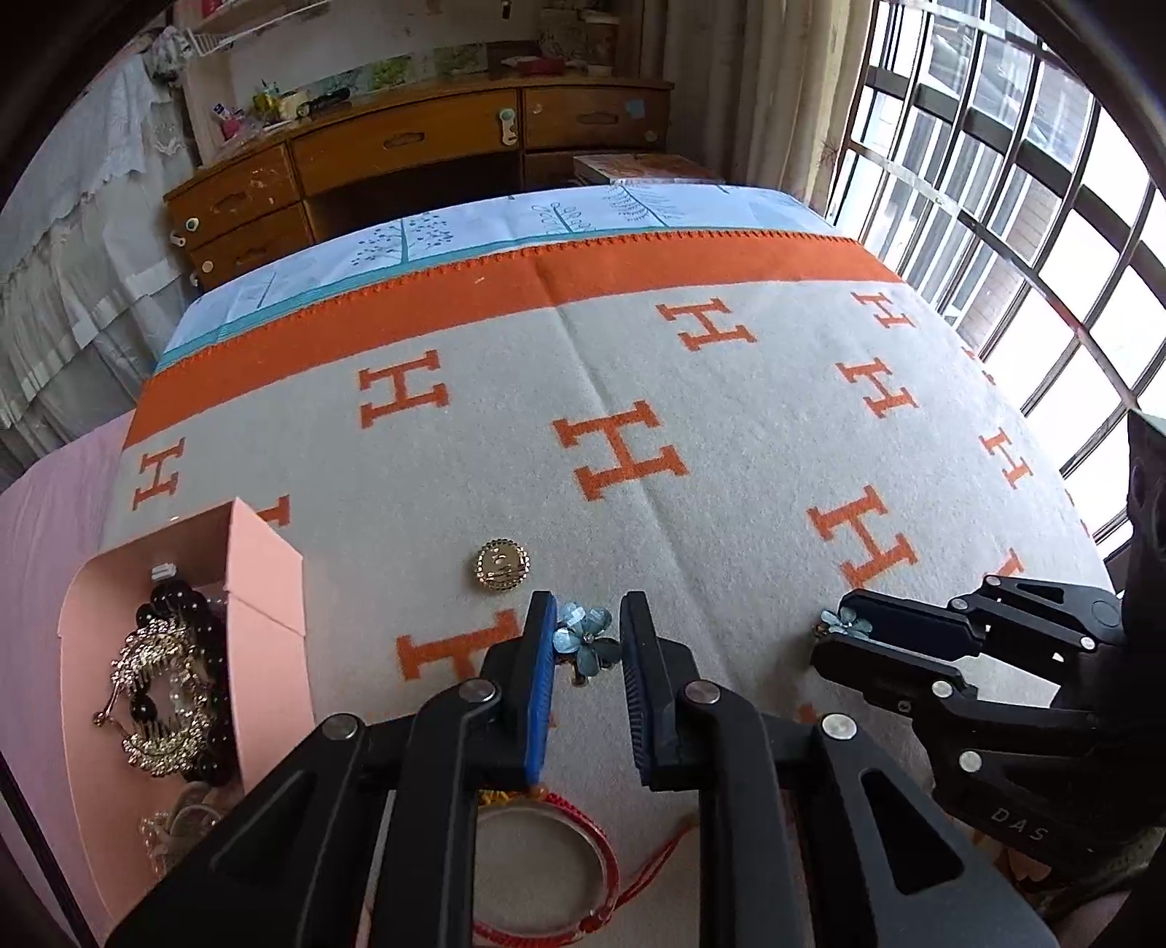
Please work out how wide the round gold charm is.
0.021m
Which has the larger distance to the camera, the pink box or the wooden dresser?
the wooden dresser
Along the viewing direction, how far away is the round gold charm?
0.162m
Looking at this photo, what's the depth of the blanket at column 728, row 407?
0.207m
